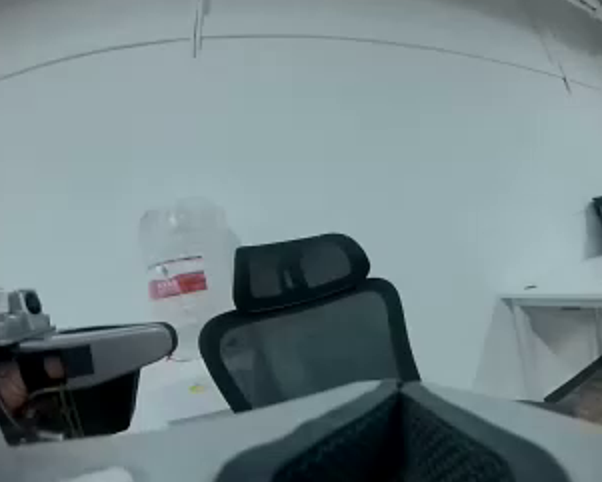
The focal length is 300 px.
does point [203, 101] sit further than 1.9 feet away from the lens
Yes or no?
yes
Camera-to-point [525, 433] range? (Unit: feet)
0.2 feet
which one is more distant point [557, 169] or point [597, 419]
point [557, 169]
Work out how far point [503, 319] is from the camera's viewpoint. (Unit: feet)
4.2 feet
Where along the depth axis is point [355, 173], counting from the camera? (Unit: feet)
4.2 feet
Judging from the image, how far is point [185, 165] from point [503, 319]? (Unit: feet)
5.3 feet
How far does point [185, 165] lie from the point of view of this shot? (Unit: feet)
3.9 feet
what is distance between point [203, 101] and point [557, 169]
(Unit: feet)
6.8 feet
